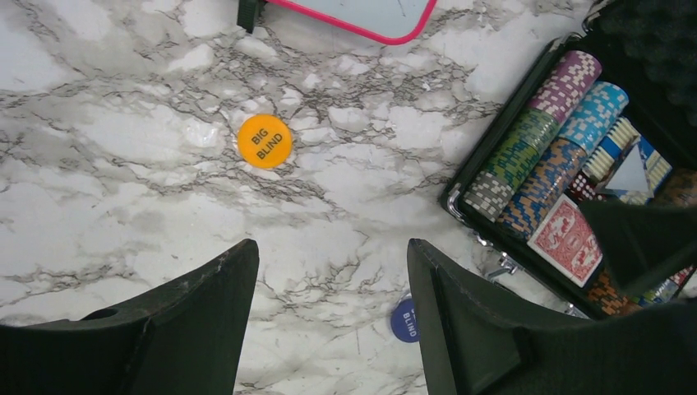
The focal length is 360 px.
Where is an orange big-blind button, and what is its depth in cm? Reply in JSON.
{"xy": [265, 139], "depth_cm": 32.3}
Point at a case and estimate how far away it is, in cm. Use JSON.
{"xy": [639, 37], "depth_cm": 31.9}
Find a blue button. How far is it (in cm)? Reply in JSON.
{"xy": [403, 321], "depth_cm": 36.9}
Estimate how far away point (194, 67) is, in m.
0.308
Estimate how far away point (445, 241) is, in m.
0.375
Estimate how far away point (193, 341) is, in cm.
8.4
